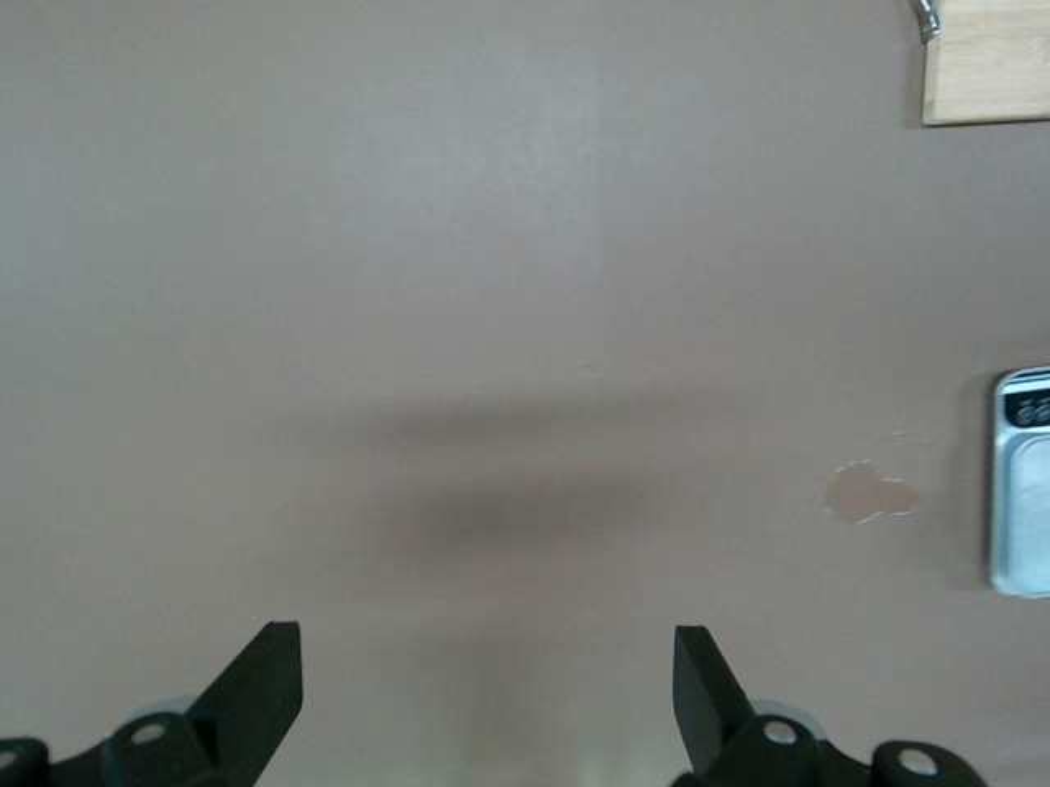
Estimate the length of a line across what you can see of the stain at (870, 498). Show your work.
Physical size: about 4.6 cm
Opposite edges: (856, 523), (883, 478)
Size in pixels = sqrt((883 - 856)^2 + (523 - 478)^2) = 52 px
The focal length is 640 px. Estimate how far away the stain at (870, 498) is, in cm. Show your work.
Depth = focal length * physical size / size in pixels = 640 * 4.6 / 52 = 56.6 cm
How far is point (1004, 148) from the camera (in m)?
0.499
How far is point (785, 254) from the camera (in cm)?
51.5
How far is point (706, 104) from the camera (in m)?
0.491
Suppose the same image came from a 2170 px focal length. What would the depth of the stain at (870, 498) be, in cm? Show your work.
Depth = focal length * physical size / size in pixels = 2170 * 4.6 / 52 = 192.0 cm
